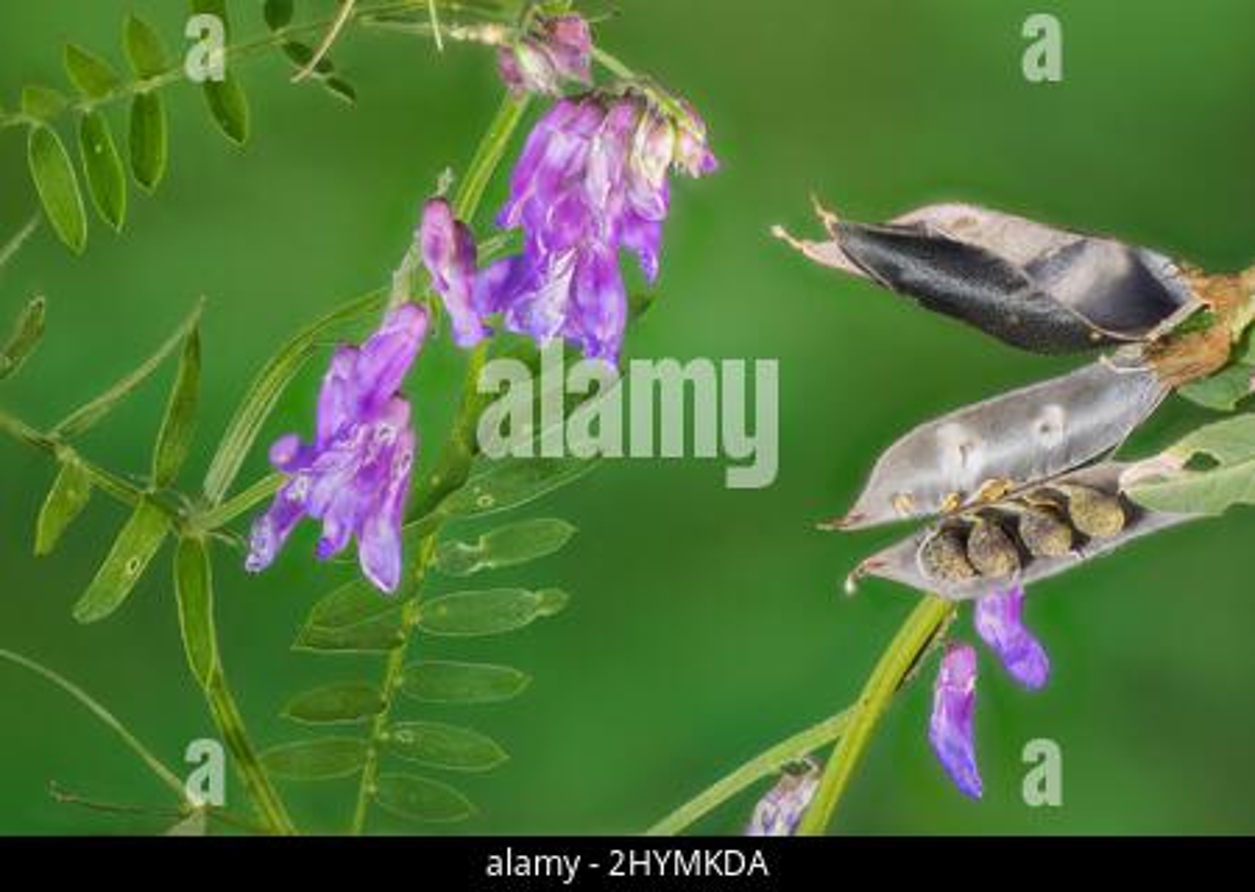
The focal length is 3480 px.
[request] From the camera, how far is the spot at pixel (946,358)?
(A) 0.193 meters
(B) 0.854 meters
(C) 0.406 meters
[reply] (A)
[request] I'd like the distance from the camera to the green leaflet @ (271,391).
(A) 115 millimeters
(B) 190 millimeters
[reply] (B)
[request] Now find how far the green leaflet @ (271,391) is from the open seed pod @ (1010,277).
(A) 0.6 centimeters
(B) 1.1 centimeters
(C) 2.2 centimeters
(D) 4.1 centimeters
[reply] (D)
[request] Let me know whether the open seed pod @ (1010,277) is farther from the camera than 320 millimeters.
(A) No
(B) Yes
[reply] (A)
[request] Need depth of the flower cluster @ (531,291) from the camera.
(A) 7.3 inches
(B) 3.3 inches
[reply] (A)
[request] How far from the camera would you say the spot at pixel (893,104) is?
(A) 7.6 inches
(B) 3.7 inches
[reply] (A)
